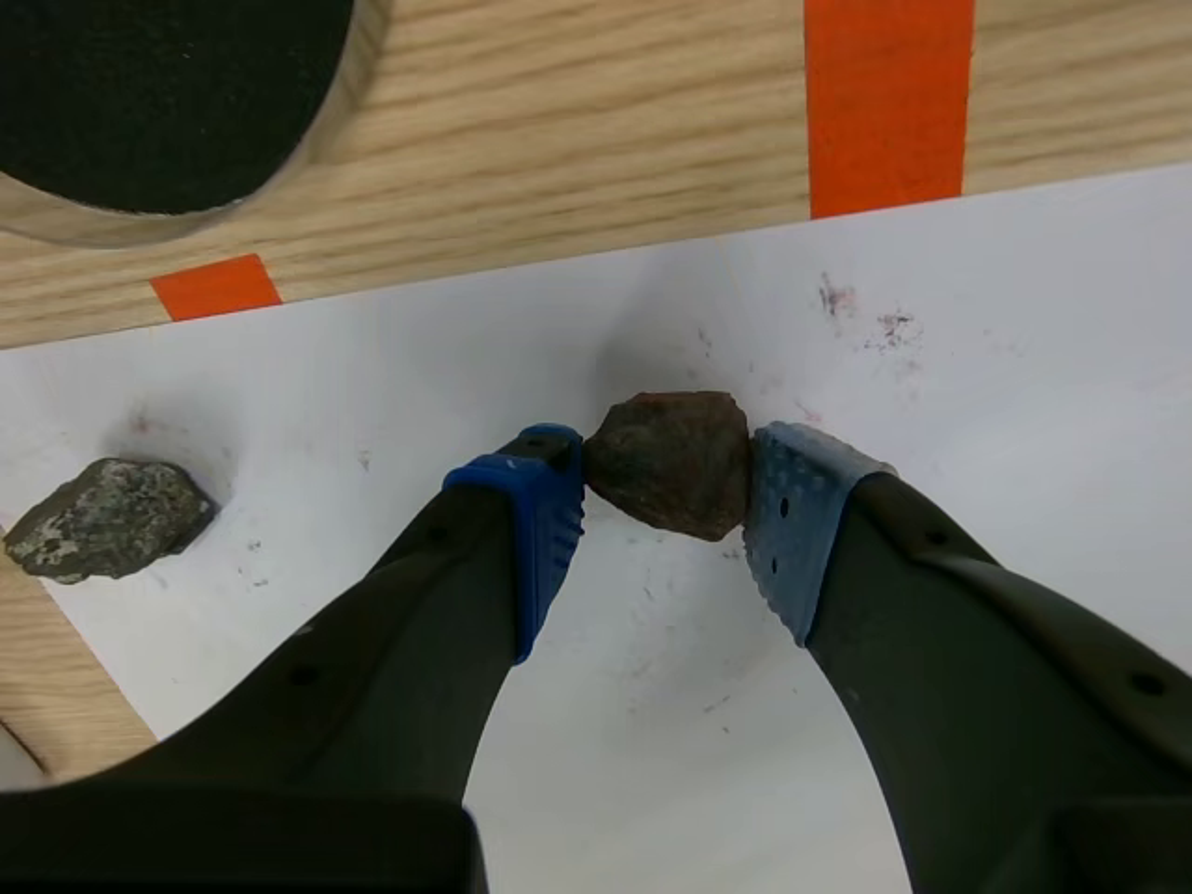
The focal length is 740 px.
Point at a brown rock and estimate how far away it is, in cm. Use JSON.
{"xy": [673, 447], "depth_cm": 12.7}
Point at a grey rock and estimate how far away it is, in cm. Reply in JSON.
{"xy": [110, 518], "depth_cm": 12.1}
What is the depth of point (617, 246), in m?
0.106
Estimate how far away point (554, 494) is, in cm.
12.2
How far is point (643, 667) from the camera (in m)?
0.150
